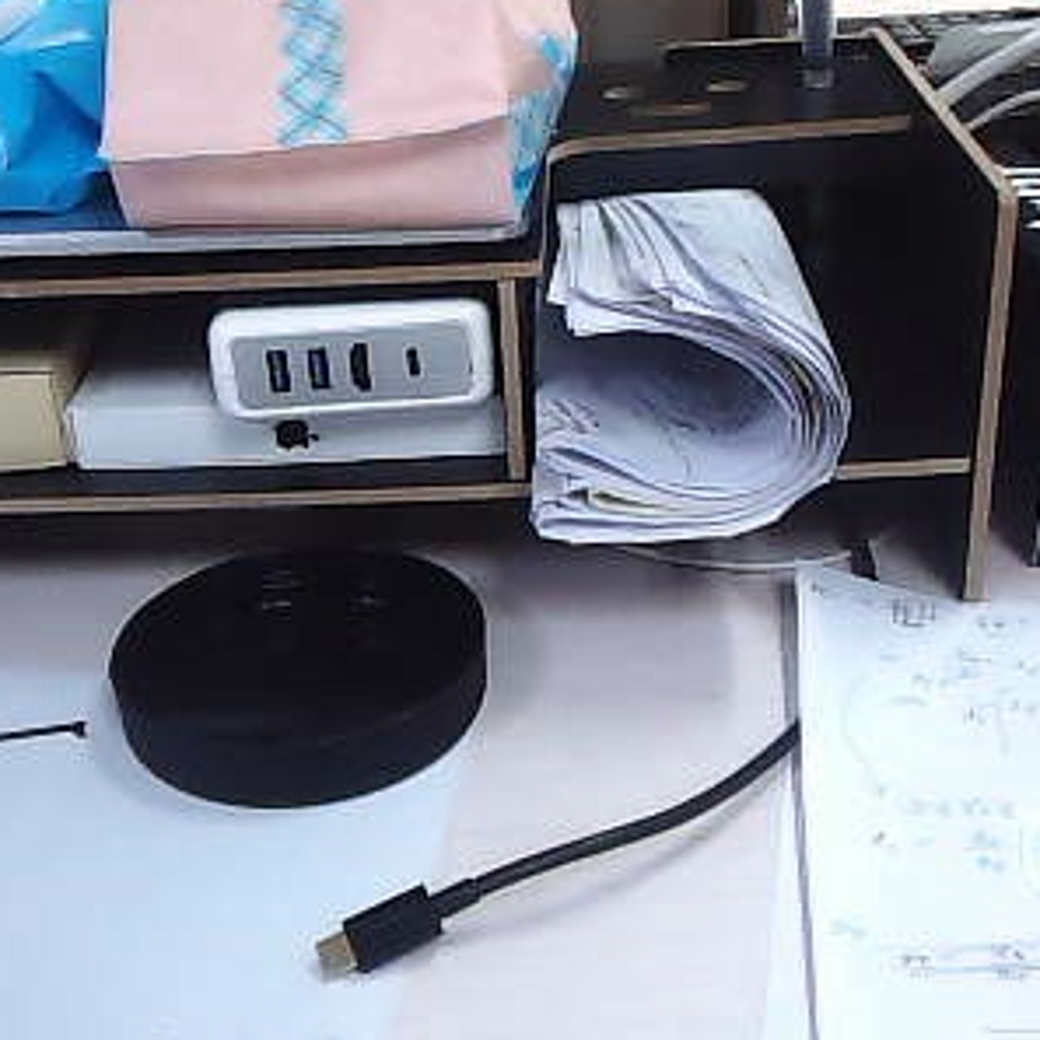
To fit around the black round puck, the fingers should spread 10 cm.
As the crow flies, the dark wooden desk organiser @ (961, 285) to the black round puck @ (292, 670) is 21 cm.
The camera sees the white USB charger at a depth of 43 cm.
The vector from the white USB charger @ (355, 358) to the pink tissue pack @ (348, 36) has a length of 8 cm.
